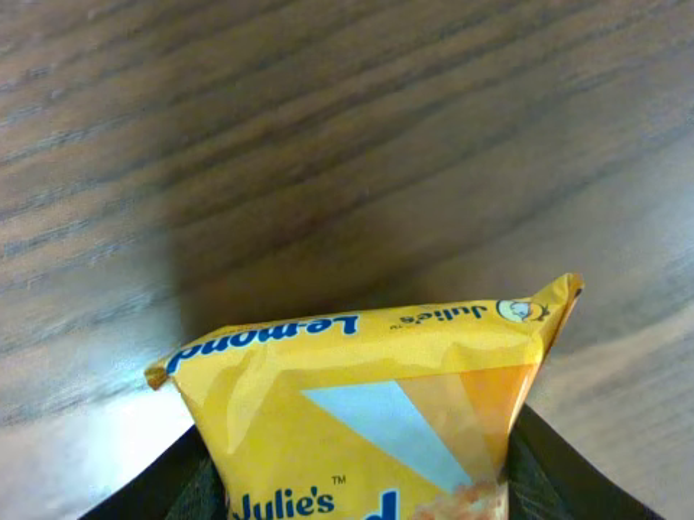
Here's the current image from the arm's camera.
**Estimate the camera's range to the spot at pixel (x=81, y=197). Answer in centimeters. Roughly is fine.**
9cm

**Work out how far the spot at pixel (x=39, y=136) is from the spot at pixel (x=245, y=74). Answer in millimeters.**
38mm

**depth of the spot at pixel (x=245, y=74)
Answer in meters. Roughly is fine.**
0.09m

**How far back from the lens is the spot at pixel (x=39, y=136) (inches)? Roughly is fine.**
3in

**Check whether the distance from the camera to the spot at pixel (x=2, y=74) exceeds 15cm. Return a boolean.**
false

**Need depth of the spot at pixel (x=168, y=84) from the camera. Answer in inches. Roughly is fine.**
3in

